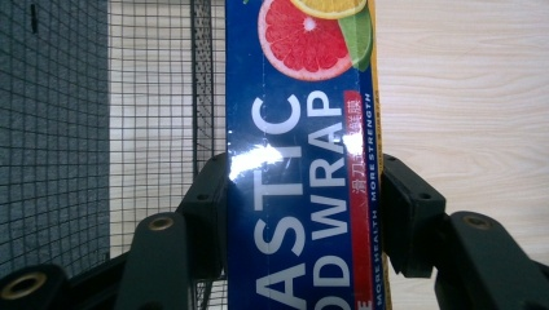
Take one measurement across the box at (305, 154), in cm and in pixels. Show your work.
Physical span ≈ 4.4 cm
Edge pixels: (226, 157), (376, 152)
Span in the image = √((376 - 226)² + (157 - 152)²) = 150 px
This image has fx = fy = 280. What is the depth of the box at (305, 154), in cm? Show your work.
Distance = focal length · physical span / span in the image = 280 · 4.4 / 150 = 8.2 cm
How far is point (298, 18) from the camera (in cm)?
8.7
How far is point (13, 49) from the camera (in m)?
0.963
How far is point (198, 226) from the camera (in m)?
0.073
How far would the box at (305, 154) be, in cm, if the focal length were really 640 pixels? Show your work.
Distance = focal length · physical span / span in the image = 640 · 4.4 / 150 = 18.8 cm
